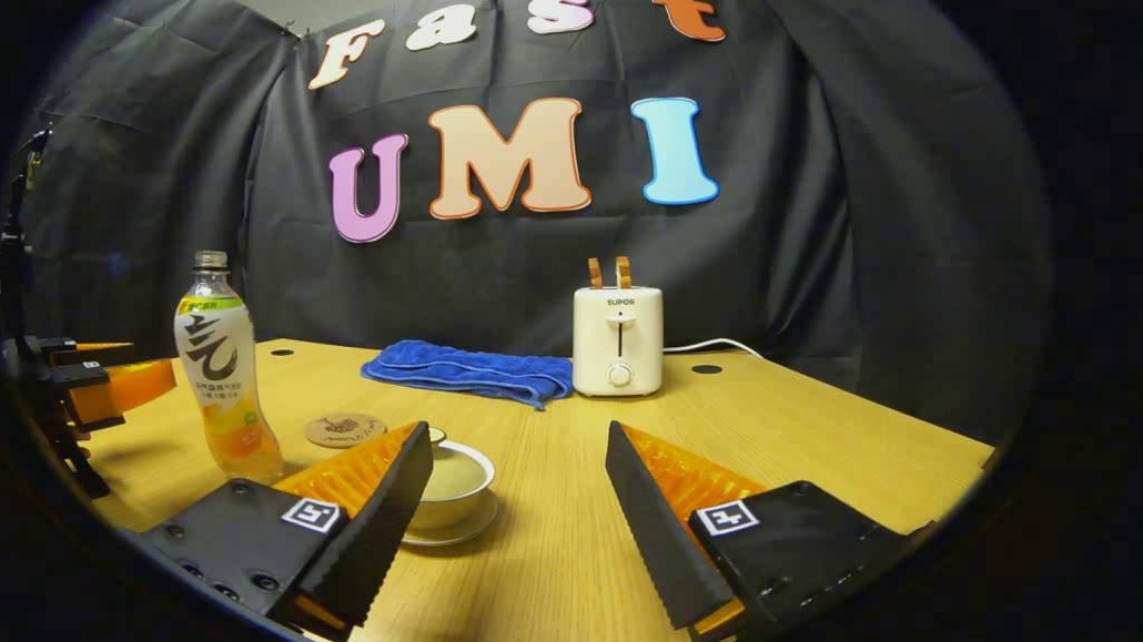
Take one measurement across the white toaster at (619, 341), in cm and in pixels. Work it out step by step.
Physical size ≈ 11.6 cm
Opposite edges: (574, 341), (663, 341)
Size in the image = 663 - 574 = 89 px
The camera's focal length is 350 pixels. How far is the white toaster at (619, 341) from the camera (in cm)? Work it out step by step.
Depth = focal length * physical size / size in the image = 350 * 11.6 / 89 = 45.6 cm
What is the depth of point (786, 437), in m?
0.246
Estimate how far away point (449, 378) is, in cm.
47.6
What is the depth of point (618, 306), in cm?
43.4
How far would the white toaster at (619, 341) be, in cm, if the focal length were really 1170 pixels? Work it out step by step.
Depth = focal length * physical size / size in the image = 1170 * 11.6 / 89 = 152.5 cm
